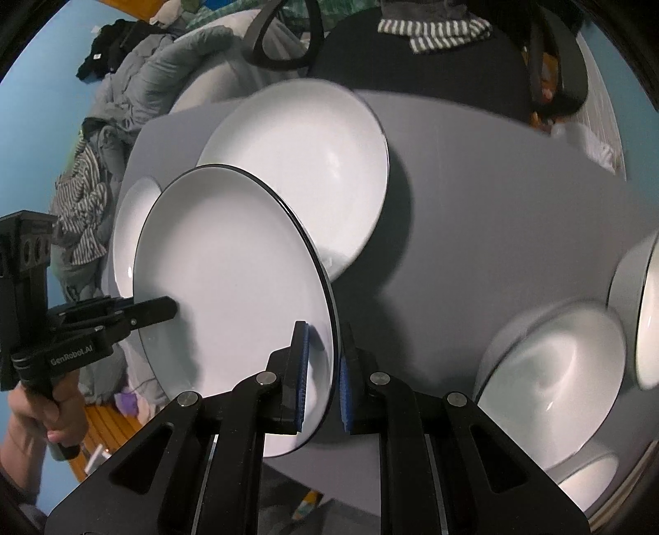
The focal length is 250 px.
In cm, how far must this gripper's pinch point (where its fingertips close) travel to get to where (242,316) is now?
5.2

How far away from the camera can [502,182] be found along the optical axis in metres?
0.131

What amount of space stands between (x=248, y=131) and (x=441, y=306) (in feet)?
0.666

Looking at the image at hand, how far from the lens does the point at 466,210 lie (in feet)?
0.469

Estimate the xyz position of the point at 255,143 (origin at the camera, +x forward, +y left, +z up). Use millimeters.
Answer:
(192, 55, 105)

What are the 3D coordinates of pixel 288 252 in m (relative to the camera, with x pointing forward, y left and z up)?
(0.124, 0.016, 0.007)

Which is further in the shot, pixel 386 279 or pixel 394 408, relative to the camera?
pixel 386 279

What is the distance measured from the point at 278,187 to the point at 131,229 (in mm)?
251

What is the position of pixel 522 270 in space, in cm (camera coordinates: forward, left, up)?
(12.7, -13.3, -0.2)

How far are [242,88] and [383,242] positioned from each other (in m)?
0.846

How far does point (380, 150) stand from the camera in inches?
5.09

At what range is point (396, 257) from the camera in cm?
16.3

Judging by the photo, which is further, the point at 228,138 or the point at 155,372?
the point at 228,138

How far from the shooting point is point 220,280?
0.153 m

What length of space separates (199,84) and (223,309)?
0.845 m

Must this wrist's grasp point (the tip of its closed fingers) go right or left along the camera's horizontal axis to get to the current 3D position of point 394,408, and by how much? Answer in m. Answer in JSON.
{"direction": "right", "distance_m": 0.020}

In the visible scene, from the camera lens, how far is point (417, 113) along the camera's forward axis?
0.499ft

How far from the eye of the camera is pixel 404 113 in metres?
0.156

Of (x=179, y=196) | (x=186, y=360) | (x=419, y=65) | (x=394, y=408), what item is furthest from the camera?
(x=419, y=65)

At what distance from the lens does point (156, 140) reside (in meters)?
0.288

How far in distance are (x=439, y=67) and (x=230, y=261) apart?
494 millimetres

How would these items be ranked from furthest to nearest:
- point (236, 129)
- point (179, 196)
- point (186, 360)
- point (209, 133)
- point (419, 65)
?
point (419, 65)
point (209, 133)
point (236, 129)
point (186, 360)
point (179, 196)

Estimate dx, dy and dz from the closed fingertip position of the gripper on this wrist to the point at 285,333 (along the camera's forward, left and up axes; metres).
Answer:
(0.001, 0.019, 0.001)

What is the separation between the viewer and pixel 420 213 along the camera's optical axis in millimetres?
156

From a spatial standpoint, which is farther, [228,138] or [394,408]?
[228,138]

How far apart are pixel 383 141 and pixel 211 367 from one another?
0.595 ft

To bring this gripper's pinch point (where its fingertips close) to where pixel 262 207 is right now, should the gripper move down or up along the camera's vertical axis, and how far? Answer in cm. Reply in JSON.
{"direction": "up", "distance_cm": 6.6}
